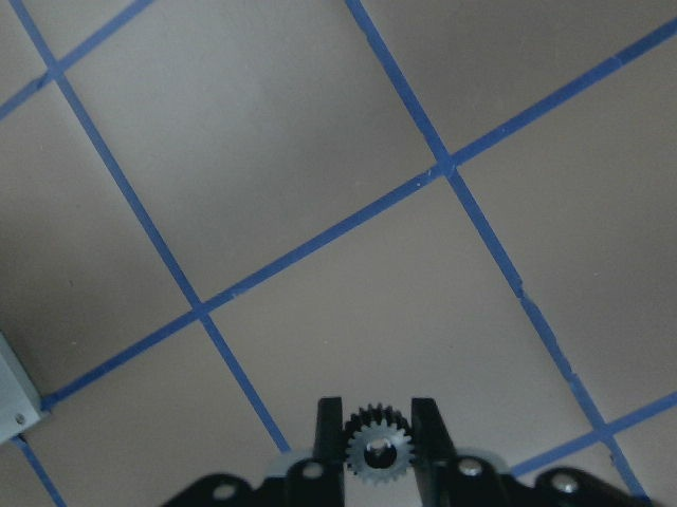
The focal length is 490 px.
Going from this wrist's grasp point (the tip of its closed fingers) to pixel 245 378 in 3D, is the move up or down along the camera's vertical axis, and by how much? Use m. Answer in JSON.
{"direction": "down", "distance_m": 0.052}

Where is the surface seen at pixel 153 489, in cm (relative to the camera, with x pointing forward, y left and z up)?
(46.1, 17.5, -22.2)

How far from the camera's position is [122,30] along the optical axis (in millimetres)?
408

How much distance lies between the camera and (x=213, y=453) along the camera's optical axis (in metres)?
0.444

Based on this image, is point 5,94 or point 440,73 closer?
point 440,73

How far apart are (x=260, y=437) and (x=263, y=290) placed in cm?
13.2

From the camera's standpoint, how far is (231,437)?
1.440ft

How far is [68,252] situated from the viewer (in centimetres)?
44.4

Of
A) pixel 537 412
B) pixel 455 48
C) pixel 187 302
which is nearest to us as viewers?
pixel 455 48

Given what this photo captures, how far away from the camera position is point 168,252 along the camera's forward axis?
1.401ft

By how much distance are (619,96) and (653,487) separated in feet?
0.983

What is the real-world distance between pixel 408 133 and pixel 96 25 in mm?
278

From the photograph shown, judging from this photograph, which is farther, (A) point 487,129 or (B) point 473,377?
(B) point 473,377

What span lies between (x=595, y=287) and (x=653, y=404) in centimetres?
10.1

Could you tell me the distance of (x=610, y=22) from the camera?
343 millimetres

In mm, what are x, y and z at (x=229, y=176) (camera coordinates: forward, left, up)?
(408, 93, 64)

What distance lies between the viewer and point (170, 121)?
0.411 meters

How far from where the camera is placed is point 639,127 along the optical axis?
1.144 feet

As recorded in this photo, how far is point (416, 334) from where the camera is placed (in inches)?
15.65

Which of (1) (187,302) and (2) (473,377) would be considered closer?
(2) (473,377)

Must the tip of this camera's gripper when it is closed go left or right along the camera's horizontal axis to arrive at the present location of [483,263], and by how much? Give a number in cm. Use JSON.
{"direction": "right", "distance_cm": 9.9}

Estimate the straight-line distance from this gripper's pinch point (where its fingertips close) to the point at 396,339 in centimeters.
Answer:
24.4

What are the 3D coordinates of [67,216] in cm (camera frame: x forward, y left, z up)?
(44.0, 24.5, 3.4)

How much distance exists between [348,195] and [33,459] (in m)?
0.407

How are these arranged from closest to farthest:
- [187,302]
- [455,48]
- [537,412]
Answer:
[455,48], [537,412], [187,302]

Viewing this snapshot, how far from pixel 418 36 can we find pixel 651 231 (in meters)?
0.223

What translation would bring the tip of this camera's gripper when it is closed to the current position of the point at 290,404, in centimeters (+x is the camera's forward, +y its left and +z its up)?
(26.5, 5.5, -7.3)
